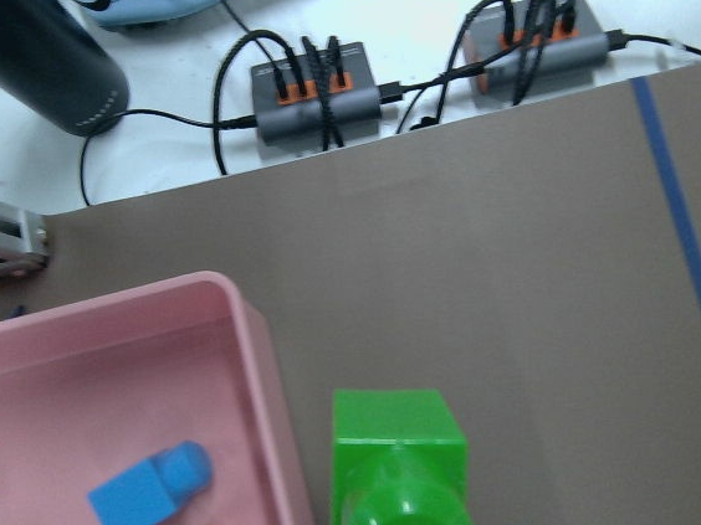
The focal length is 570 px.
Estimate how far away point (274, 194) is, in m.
0.349
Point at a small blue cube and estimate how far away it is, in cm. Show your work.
Position in the image: (152, 490)
Opposite edges: (137, 463), (169, 516)
Apparent span = sqrt((169 - 137)**2 + (516 - 463)**2) = 62 px
Real span ~ 3.2 cm
Depth = focal length * real span / apparent span = 570 * 3.2 / 62 = 29.4 cm
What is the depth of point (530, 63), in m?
0.400
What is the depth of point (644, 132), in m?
0.343
